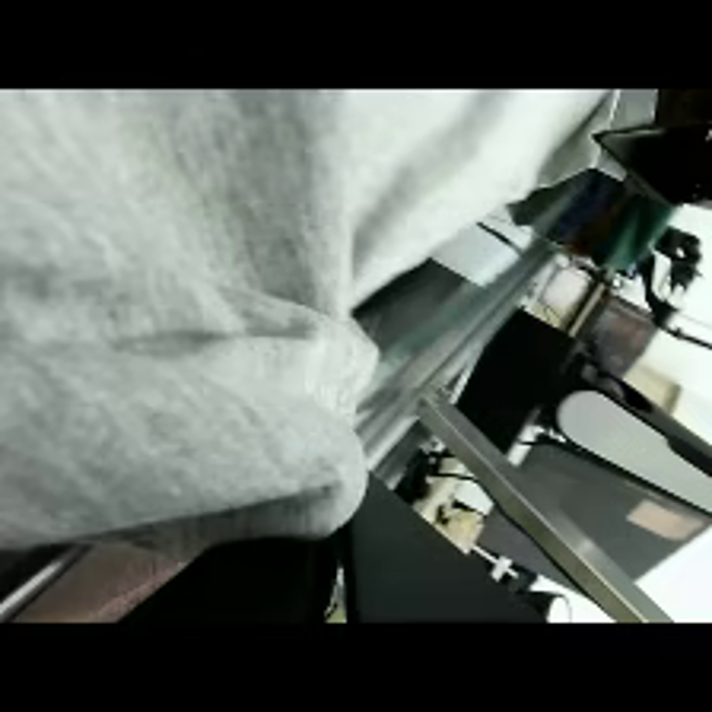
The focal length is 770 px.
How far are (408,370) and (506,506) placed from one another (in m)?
0.120

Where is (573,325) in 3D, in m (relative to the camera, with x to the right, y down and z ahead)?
(0.952, -0.169, 3.007)

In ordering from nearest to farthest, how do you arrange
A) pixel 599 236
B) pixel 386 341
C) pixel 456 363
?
pixel 386 341 < pixel 456 363 < pixel 599 236

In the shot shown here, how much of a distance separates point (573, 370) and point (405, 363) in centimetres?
24.2

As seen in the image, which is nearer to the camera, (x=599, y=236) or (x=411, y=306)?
(x=411, y=306)

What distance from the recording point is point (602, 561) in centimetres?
51.3

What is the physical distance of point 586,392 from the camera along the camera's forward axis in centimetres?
68.7

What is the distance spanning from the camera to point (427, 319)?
50.9 centimetres

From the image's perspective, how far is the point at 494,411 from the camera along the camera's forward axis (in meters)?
0.734

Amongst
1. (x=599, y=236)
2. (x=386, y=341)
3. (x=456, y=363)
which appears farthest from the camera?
(x=599, y=236)

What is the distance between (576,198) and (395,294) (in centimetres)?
44.7

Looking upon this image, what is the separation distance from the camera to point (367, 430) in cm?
53.3

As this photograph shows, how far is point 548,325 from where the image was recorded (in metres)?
0.731

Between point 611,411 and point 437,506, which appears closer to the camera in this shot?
point 611,411

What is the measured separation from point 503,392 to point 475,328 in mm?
85

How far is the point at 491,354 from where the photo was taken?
2.358 ft

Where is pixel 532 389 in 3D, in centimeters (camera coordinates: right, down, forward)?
(18.5, 1.9, 70.6)

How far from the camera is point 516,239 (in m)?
0.651

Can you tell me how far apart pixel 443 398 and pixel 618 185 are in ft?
1.293

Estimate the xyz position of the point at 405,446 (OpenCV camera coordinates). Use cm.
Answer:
(6.6, 7.1, 69.1)

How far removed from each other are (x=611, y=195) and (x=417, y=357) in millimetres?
415

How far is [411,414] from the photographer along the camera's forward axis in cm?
57.4

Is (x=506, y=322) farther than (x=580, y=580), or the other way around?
(x=506, y=322)
